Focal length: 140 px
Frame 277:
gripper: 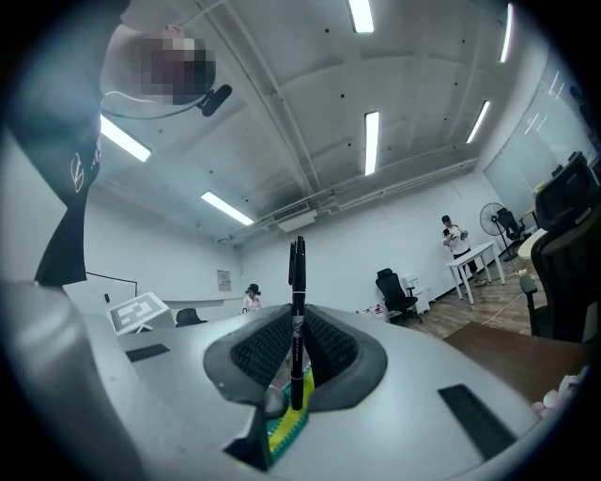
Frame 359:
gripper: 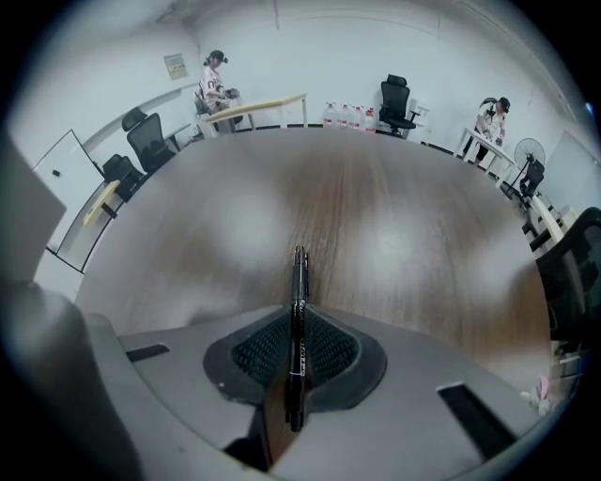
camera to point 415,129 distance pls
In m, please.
Approximately 1.74 m.
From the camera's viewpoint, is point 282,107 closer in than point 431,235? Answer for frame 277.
Yes.
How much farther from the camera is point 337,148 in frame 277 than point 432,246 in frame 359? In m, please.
2.59 m.
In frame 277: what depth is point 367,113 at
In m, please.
Approximately 1.37 m.
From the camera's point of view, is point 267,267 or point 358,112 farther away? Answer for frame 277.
Point 267,267.
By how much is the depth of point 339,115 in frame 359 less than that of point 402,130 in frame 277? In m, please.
0.85 m.
